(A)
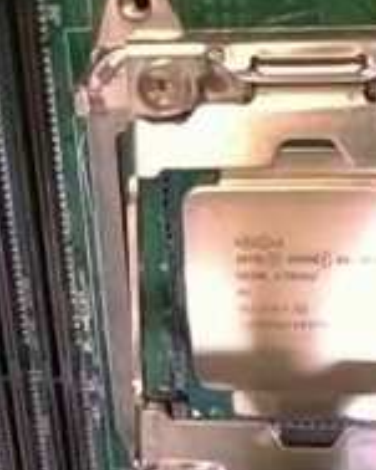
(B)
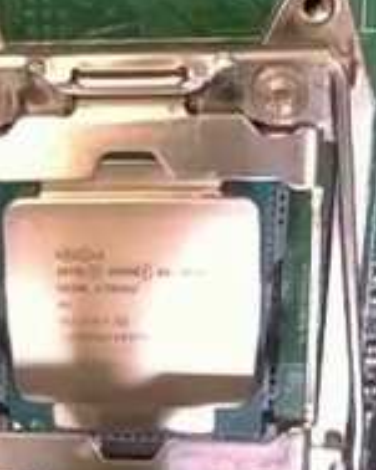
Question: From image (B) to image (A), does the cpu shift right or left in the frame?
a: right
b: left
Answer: a

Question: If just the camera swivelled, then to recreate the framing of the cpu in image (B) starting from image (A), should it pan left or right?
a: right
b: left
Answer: a

